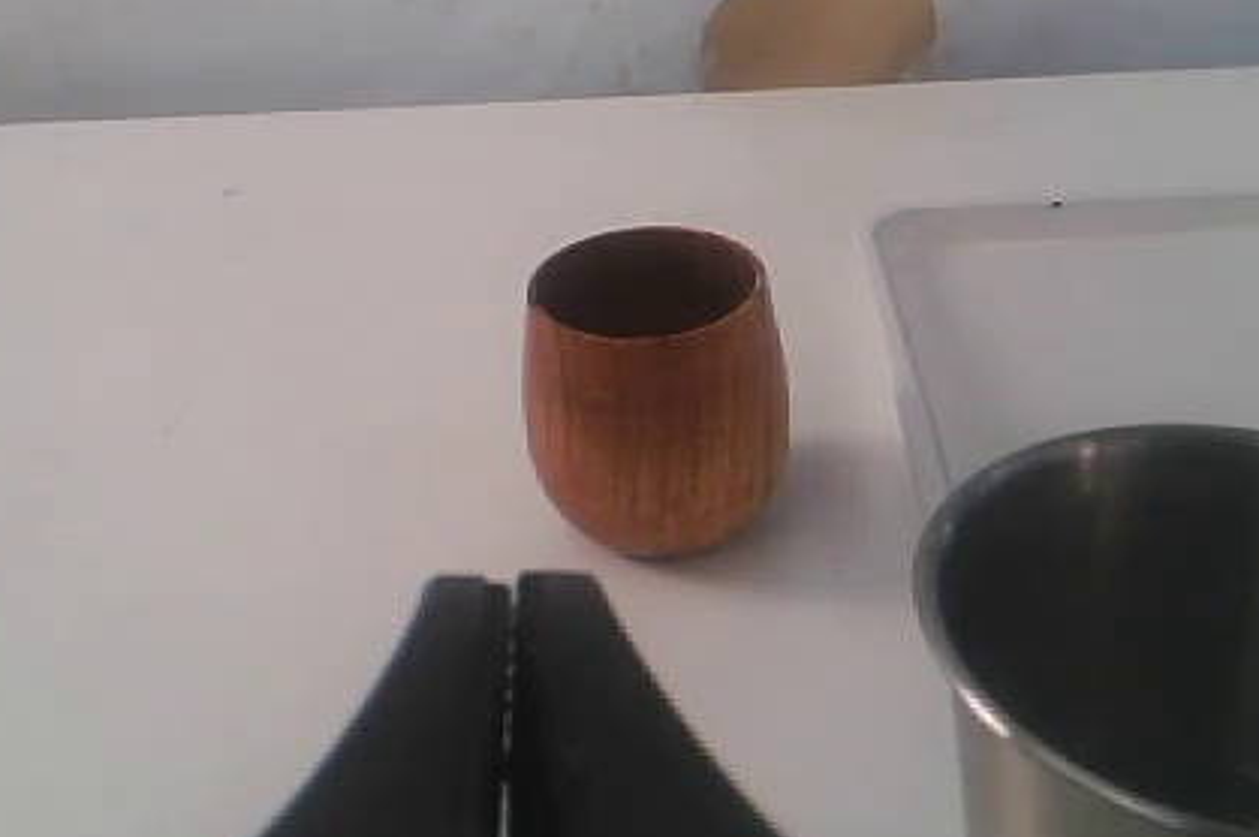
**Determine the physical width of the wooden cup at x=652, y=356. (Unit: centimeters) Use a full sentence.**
From the image, the width of the wooden cup at x=652, y=356 is estimated at 7.1 cm.

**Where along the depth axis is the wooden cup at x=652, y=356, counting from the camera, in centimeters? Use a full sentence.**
The z-distance from the camera to the wooden cup at x=652, y=356 is 37.9 cm.

